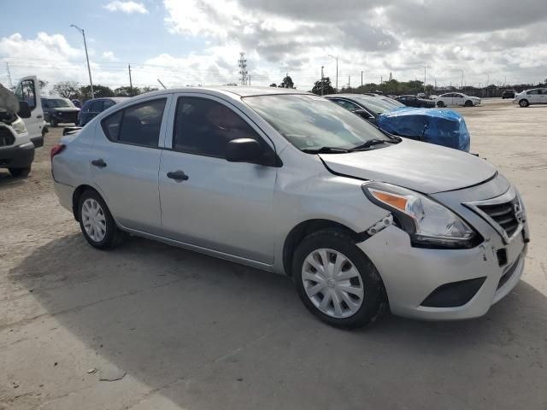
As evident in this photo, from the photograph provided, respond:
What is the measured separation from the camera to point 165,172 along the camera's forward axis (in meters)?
4.05

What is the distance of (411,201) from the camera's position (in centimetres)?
287

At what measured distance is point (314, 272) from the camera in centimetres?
330

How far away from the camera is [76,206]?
5.12m

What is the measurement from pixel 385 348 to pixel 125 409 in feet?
5.25

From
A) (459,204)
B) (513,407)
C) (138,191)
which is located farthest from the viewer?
(138,191)

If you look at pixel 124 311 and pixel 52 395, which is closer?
pixel 52 395

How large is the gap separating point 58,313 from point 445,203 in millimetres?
2935

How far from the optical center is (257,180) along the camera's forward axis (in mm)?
3488

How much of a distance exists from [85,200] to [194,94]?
5.96 ft

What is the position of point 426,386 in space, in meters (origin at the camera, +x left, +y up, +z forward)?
(-0.86, -1.02, 2.62)

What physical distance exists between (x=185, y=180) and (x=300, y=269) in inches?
49.7

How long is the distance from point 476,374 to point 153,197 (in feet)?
9.47

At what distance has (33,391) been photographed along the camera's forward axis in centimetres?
269

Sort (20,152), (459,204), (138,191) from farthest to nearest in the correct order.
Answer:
(20,152), (138,191), (459,204)

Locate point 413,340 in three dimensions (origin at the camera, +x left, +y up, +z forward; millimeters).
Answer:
(-927, -899, 3107)

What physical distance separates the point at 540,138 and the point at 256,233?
13413mm

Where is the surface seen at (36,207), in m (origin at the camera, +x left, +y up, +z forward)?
(3.57, -0.05, 7.05)

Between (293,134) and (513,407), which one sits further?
(293,134)

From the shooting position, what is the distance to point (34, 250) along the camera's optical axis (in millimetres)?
5082

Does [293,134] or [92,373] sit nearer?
[92,373]

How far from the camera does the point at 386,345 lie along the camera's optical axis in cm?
305

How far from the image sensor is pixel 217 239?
3807 mm
